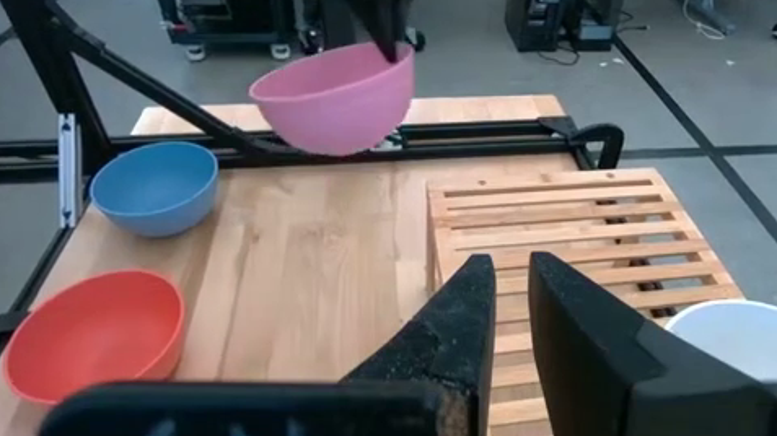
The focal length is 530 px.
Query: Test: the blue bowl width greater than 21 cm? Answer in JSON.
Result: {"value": false}
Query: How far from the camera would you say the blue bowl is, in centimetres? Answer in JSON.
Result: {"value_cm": 72.8}
